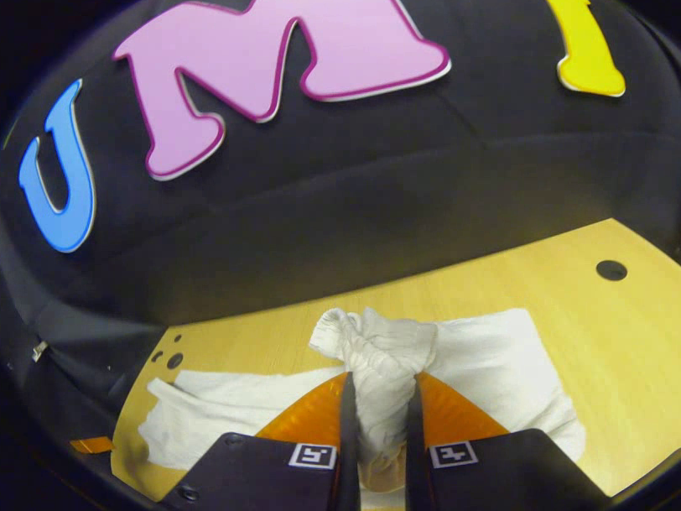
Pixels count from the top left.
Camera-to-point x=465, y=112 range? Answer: 22.2 cm.
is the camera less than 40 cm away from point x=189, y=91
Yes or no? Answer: Yes.
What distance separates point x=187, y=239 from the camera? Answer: 34.9 cm.
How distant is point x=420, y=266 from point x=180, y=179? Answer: 36.4 cm.
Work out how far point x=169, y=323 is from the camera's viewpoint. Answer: 55.3 cm.
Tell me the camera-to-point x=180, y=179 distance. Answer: 27.7 cm.
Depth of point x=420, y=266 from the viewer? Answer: 39.4 cm.
